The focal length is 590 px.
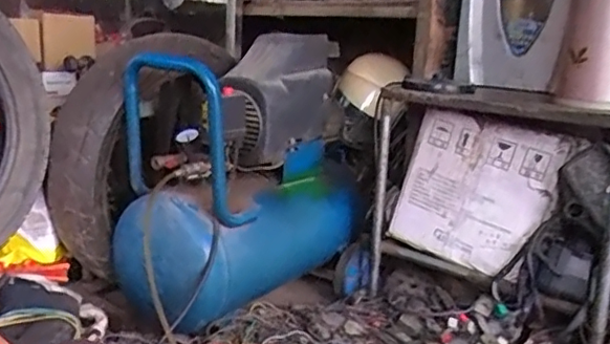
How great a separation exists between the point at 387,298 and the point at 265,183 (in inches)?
15.08

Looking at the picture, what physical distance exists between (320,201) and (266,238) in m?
0.210

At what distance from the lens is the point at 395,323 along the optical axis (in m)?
1.238

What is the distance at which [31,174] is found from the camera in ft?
3.671

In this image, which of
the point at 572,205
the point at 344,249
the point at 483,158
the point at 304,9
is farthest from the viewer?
the point at 304,9

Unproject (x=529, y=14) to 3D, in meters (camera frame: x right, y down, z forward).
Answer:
(0.533, -0.374, 1.407)

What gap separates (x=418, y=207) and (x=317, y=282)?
0.373 metres

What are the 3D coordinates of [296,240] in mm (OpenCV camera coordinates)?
(-19, 146, 1258)

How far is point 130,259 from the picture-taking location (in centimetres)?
114.2

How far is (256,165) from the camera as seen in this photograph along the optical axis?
4.107ft

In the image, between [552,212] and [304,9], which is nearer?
[552,212]

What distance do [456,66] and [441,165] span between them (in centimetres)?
37.3

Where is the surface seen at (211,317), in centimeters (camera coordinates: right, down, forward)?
(-16.7, 25.8, 104.9)

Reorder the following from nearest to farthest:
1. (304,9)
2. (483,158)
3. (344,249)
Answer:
(483,158) < (344,249) < (304,9)

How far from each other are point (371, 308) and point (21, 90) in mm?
841

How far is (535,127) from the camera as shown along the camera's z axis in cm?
114.4

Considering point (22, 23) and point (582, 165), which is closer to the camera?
point (582, 165)

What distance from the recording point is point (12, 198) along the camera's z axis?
1.098 m

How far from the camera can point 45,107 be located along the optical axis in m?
1.161

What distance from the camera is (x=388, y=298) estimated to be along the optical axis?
1339 millimetres

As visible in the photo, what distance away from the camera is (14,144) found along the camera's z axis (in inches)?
44.02

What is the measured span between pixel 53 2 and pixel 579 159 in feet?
3.726
